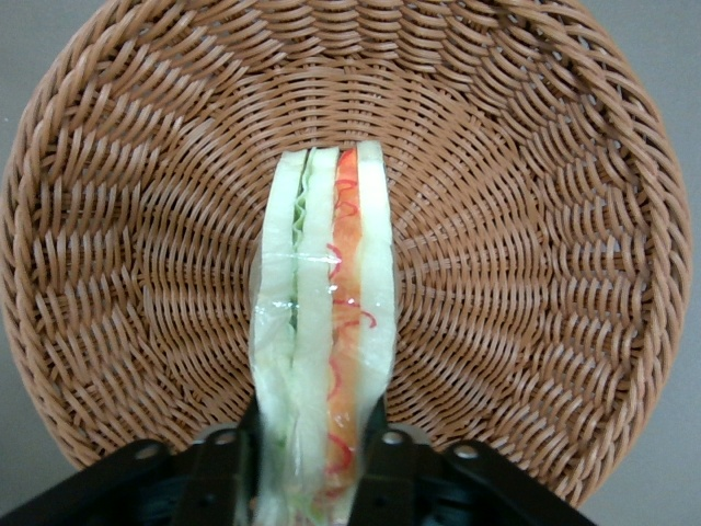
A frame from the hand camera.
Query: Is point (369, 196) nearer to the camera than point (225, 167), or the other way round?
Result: point (369, 196)
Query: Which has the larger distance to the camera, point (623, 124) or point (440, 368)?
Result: point (440, 368)
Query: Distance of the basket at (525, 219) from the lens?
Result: 8.4 inches
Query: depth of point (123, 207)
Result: 8.3 inches
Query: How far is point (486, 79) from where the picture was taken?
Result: 7.4 inches
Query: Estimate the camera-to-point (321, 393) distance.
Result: 5.1 inches
